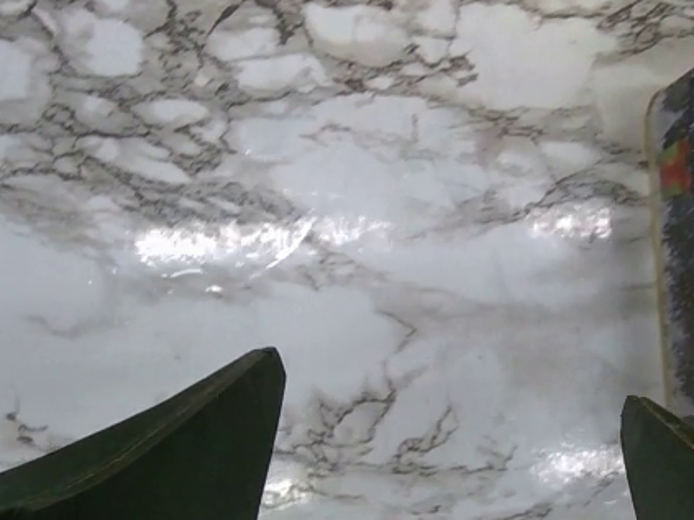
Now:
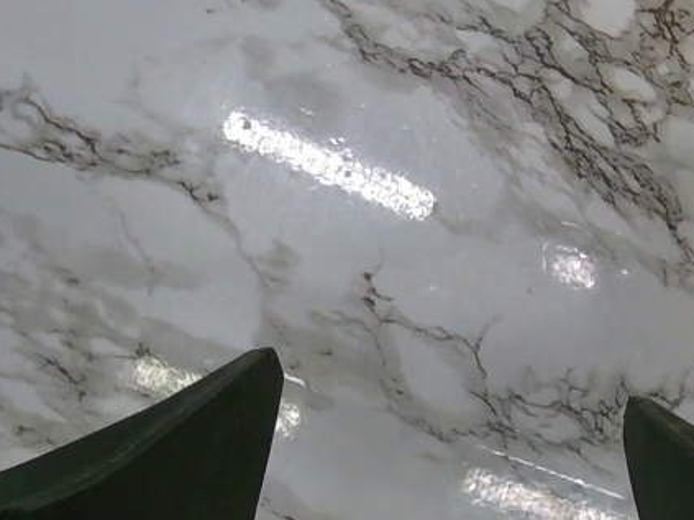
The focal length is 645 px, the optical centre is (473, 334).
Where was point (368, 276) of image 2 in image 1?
[11, 416]
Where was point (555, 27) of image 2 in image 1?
[68, 94]
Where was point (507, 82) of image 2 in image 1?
[49, 171]
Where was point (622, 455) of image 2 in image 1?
[364, 473]
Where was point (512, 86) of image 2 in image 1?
[56, 171]
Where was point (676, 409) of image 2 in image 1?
[394, 404]
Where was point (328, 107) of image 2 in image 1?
out of view
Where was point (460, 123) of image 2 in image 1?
[24, 232]
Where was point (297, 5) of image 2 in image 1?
out of view
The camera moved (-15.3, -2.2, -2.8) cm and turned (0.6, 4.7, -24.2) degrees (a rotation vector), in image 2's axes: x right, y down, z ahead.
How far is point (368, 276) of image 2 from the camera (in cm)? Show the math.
Match in image 1: (11, 416)
Lens distortion: small
Corrected for the turn = (11, 416) rotated by (-0.6, -4.7, 24.2) degrees = (-67, 207)
Parallax in x = -67 - 368 = -435 px
Pixels from centre = -67 - 473 = -540 px
Depth = (focal length * move right - pixels from centre * move ahead) / parallax = (645 * (-15.3) - (-540) * (-2.8)) / (-435) = (-9868.5 - 1512) / (-435) = -11380.5 / (-435) = 26.2 cm
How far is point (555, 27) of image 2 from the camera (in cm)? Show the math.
Match in image 1: (68, 94)
Lens distortion: small
Corrected for the turn = (68, 94) rotated by (-0.6, -4.7, 24.2) degrees = (136, -72)
Parallax in x = 136 - 555 = -419 px
Pixels from centre = 136 - 473 = -337 px
Depth = (focal length * move right - pixels from centre * move ahead) / parallax = (645 * (-15.3) - (-337) * (-2.8)) / (-419) = (-9868.5 - 943.6) / (-419) = -10812.1 / (-419) = 25.8 cm
